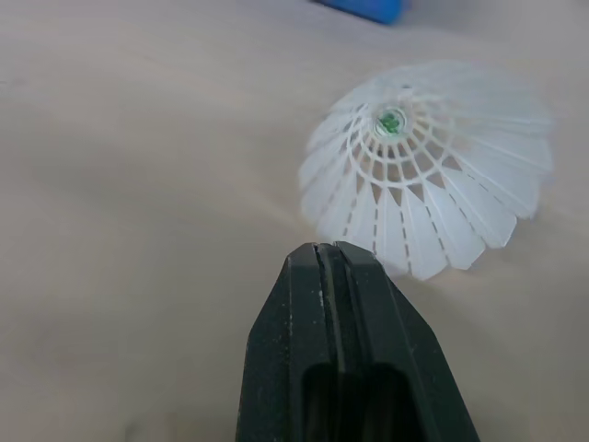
Q1. Looking at this photo, what's the depth of the white shuttlecock at (428, 166)?
A1. Relative to the camera, the white shuttlecock at (428, 166) sits at a depth of 13.0 cm.

Q2. Estimate the depth separation of the spot at pixel (316, 134) relative to the spot at pixel (290, 289).
A2. From the viewpoint, the spot at pixel (316, 134) is farther than the spot at pixel (290, 289) by approximately 7.2 cm.

Q3. What distance is the spot at pixel (261, 315) from the camera at?
A3. The distance from the camera to the spot at pixel (261, 315) is 6.8 cm.

Q4. From the camera's point of view, is the spot at pixel (335, 223) more than 20 cm away? True or false?
A4. False

